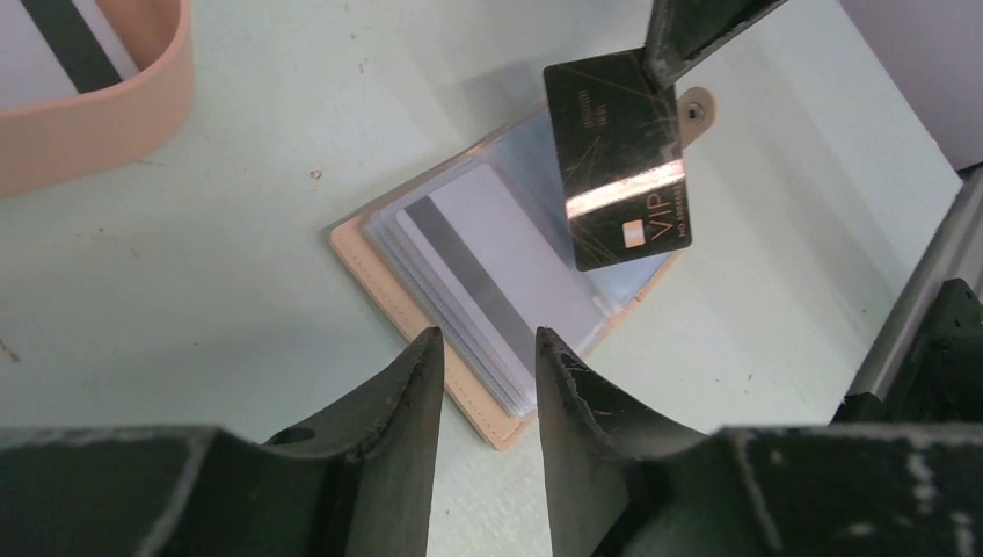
With pixel x growing to the right, is the black VIP card at pixel <616, 121>'s x-coordinate larger or smaller than the gripper's in the camera image? larger
Are both of these false from the camera's view: 'the black VIP card at pixel <616, 121> is right of the gripper' and 'the gripper is left of the black VIP card at pixel <616, 121>'? no
